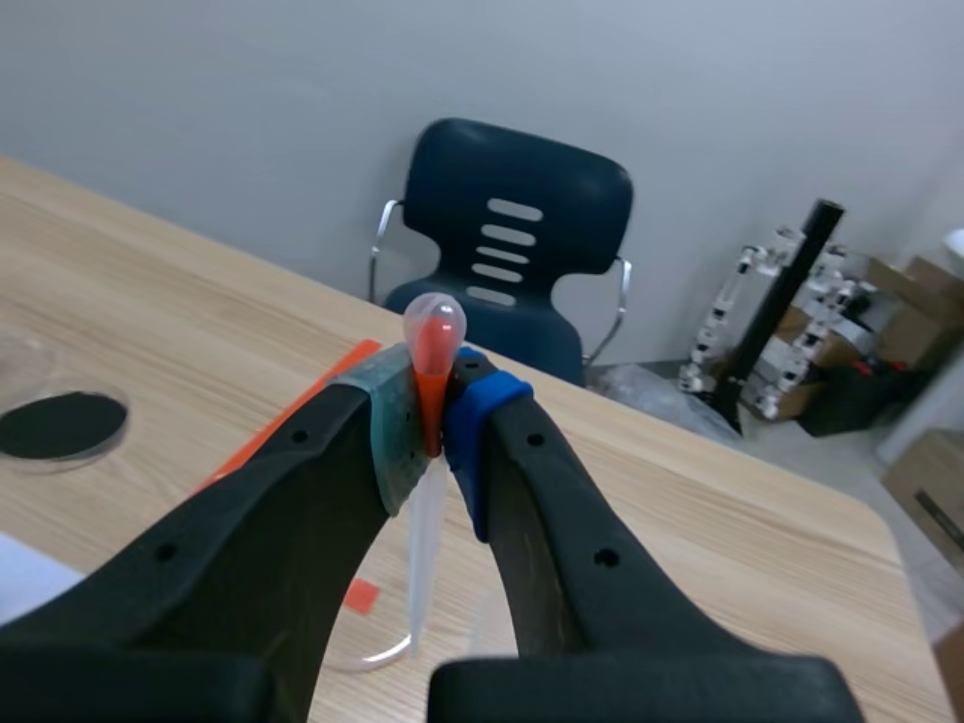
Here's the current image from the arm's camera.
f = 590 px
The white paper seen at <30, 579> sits 13 inches from the camera.
